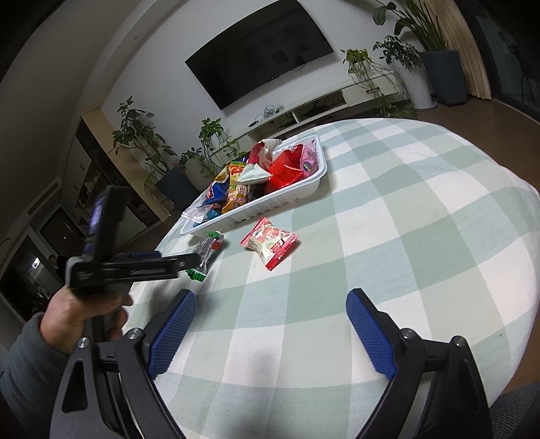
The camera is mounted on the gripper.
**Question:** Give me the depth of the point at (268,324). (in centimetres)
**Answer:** 16.1 centimetres

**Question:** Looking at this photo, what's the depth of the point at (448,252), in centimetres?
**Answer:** 11.1 centimetres

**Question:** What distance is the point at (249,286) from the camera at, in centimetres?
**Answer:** 20.8 centimetres

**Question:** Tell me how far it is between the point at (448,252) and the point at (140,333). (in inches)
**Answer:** 7.6 inches

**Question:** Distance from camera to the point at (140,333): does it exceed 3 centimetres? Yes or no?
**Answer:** yes

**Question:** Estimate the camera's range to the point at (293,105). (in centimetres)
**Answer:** 163.6 centimetres

